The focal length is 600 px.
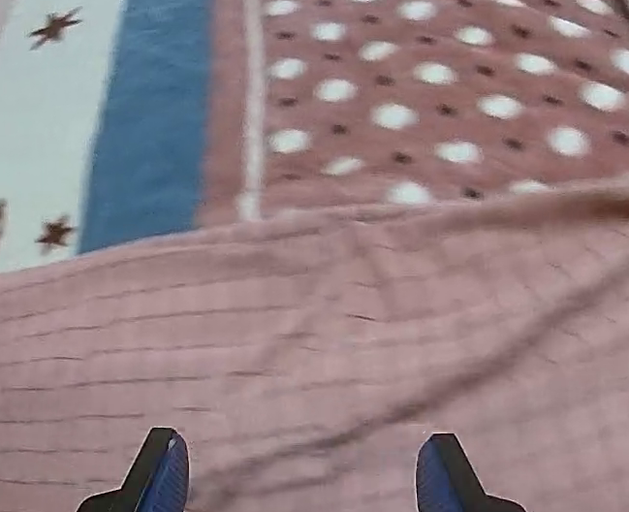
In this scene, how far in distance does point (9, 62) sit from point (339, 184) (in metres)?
0.339

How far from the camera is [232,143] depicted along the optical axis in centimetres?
34.0

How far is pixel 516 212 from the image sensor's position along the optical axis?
0.827ft

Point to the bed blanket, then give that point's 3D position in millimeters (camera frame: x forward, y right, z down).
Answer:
[406,21], at (356, 59, -149)

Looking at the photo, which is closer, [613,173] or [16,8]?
[613,173]

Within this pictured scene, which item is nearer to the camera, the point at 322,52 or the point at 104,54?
the point at 322,52

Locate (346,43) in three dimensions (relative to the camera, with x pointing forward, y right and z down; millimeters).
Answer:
(360, 21, -134)

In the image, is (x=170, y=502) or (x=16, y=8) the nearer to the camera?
(x=170, y=502)

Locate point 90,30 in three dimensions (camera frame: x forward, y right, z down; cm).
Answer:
(43.6, -17.9, -18.5)

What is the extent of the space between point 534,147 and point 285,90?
151mm

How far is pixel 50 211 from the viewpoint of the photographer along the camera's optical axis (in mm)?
350

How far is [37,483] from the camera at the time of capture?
0.250m

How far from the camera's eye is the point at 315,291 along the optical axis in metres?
0.271

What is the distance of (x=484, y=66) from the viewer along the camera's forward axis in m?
0.325

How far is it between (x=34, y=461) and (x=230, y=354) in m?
0.113

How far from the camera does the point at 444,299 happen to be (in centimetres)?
25.4

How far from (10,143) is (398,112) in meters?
0.280

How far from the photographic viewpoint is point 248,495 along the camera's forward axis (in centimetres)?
22.5
